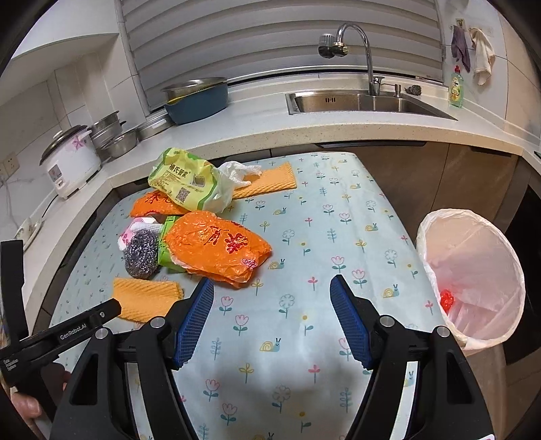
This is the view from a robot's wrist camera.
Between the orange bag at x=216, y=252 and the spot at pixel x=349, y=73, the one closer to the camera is the orange bag at x=216, y=252.
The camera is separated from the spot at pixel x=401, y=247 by 8.9 inches.
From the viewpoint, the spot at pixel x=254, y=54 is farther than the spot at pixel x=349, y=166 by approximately 13.2 inches.
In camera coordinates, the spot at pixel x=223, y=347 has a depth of 7.2 inches.
